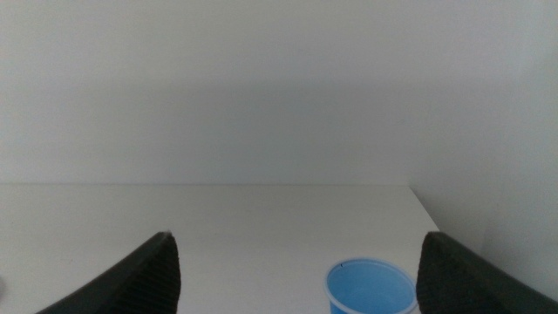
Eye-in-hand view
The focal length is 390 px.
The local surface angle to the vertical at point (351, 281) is 30°.
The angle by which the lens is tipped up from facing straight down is 70°.
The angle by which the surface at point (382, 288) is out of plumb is 36°.
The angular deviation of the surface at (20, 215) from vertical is 90°.
